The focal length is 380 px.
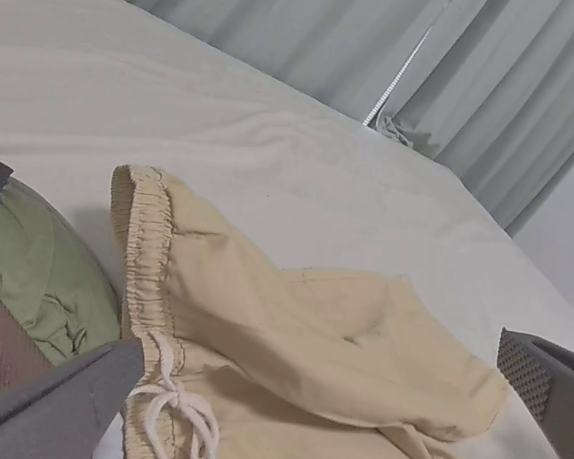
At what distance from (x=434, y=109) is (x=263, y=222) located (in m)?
1.176

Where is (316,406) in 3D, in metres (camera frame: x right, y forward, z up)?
(0.019, 0.255, -0.123)

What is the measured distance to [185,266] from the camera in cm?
24.0

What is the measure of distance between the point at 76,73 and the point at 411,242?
64.3cm

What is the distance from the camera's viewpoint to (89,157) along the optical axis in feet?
1.238

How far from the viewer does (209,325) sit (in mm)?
241

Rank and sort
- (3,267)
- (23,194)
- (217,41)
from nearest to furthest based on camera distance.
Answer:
(3,267) → (23,194) → (217,41)

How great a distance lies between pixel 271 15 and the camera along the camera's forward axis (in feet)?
3.378

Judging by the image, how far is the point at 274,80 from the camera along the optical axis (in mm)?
1122

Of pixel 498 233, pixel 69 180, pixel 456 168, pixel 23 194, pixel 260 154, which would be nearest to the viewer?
pixel 23 194

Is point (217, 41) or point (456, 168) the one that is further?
point (456, 168)

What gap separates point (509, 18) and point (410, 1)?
44.0cm

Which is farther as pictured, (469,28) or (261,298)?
(469,28)

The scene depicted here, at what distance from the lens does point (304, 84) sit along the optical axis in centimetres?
122.5

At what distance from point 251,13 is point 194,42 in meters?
0.214

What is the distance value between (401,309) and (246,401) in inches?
12.02

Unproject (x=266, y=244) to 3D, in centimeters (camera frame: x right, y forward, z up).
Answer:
(-2.5, 46.0, -1.8)

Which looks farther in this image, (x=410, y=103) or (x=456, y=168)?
(x=456, y=168)

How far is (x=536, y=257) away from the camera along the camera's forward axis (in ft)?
6.566

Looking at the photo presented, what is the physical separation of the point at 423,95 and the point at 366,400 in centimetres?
135.8

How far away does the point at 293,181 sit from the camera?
0.632 meters

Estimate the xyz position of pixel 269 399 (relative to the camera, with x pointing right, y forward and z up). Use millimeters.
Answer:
(-14, 277, -127)

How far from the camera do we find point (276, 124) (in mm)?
794
